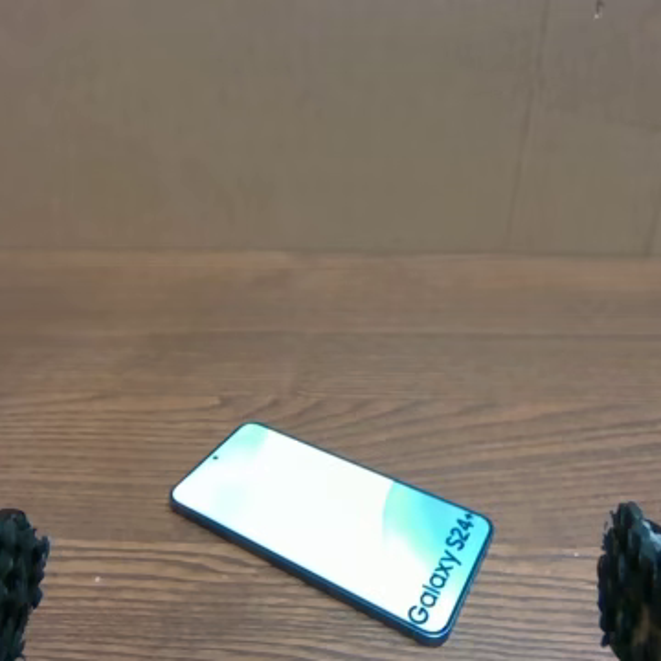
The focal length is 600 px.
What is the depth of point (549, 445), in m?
0.364
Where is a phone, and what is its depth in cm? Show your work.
Pixel: (360, 533)
Edge pixels: (197, 466), (469, 586)
Apparent span = √((469 − 197)² + (586 − 466)²) = 297 px
Real span ≈ 15.7 cm
Depth = focal length × real span ÷ apparent span = 600 × 15.7 ÷ 297 = 31.7 cm
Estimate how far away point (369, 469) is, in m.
0.346
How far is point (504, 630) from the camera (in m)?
0.260
